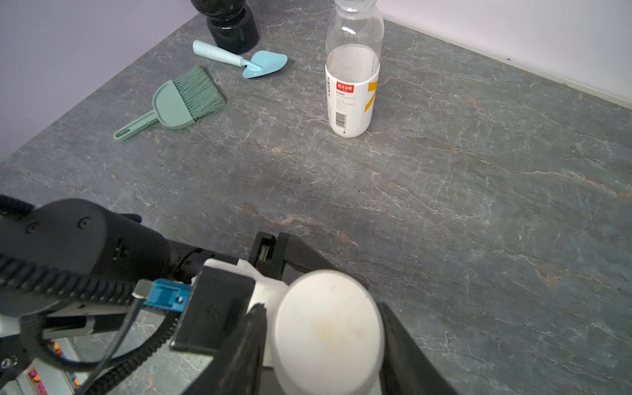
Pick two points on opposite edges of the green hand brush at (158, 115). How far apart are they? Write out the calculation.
Real span ≈ 19.1 cm
Edges: (116, 140), (214, 84)
Apparent span = √((214 - 116)² + (140 - 84)²) = 113 px
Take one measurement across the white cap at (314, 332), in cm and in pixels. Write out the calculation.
Real span ≈ 3.9 cm
Edges: (272, 332), (383, 332)
Apparent span = 383 - 272 = 111 px
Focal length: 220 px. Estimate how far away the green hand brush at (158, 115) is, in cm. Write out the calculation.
Depth = focal length · real span / apparent span = 220 · 19.1 / 113 = 37.2 cm
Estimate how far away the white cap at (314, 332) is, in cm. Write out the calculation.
Depth = focal length · real span / apparent span = 220 · 3.9 / 111 = 7.7 cm
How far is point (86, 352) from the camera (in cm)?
26.4
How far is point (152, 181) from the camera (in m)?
0.35
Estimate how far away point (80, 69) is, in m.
0.44
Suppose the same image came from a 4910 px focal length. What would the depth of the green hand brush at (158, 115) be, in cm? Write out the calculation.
Depth = focal length · real span / apparent span = 4910 · 19.1 / 113 = 829.9 cm
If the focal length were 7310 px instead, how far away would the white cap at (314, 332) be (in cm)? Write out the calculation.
Depth = focal length · real span / apparent span = 7310 · 3.9 / 111 = 256.8 cm
